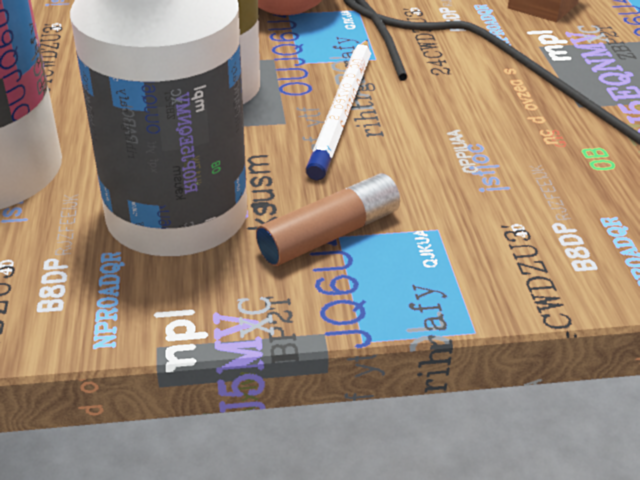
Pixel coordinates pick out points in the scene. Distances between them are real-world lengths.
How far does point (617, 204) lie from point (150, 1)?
0.754 feet

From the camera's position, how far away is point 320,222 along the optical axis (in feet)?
1.244

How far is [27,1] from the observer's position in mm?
382

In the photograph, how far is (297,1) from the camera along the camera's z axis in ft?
1.757

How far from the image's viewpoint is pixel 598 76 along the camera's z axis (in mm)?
510

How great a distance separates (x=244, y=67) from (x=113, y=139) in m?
0.133

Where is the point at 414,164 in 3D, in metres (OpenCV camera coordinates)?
(0.046, -0.037, 0.440)

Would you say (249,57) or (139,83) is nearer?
(139,83)

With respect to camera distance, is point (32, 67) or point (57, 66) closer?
point (32, 67)

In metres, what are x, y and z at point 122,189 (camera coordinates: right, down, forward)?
(-0.080, -0.020, 0.368)

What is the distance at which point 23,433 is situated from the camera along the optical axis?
1.385m

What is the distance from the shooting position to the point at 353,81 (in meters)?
0.483

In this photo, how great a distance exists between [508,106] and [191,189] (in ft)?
0.653

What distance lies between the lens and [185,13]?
32.5 centimetres

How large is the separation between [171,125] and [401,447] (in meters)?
1.106

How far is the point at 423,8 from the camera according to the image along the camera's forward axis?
0.574 m

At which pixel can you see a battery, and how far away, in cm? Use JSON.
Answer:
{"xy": [327, 219], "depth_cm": 38.1}

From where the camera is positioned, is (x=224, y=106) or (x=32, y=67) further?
(x=32, y=67)
